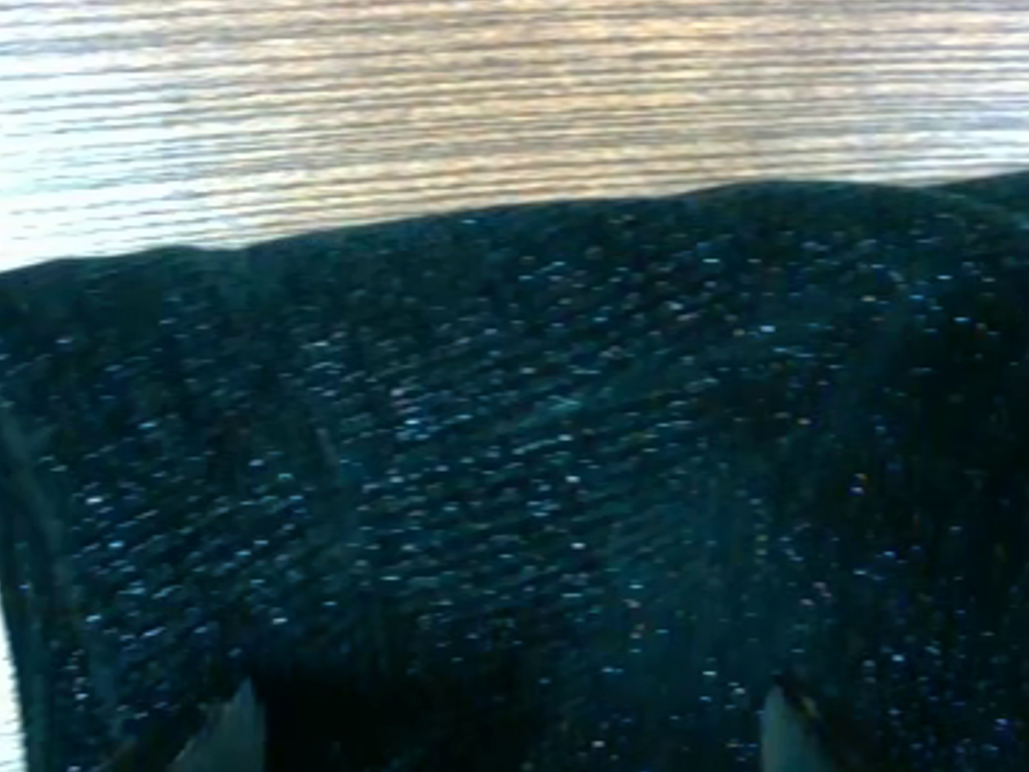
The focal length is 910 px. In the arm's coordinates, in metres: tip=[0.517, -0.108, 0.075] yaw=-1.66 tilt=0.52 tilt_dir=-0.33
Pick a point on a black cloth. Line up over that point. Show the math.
Black cloth: pixel (514, 469)
Going straight down, the gripper lands at: (464, 605)
Error right in the image ~ 0.009 m
Error up in the image ~ 0.024 m
Image right, in the arm's axes = (cos(yaw), sin(yaw)) = (cos(-1.66), sin(-1.66)) = (-0.089, -0.996)
Image up, in the arm's axes = (-sin(yaw), cos(yaw)) = (0.996, -0.089)
Move = error right * image right + error up * image up = 0.009 * (-0.089, -0.996) + 0.024 * (0.996, -0.089) = (0.023, -0.011) m
Target = tip + move = (0.517, -0.108) + (0.023, -0.011) = (0.540, -0.119) m
Length of the move = sqrt(0.023**2 + (-0.011)**2) = 0.025 m
Already lined up (within 0.02 m)? 0.025 >= 0.02, so no
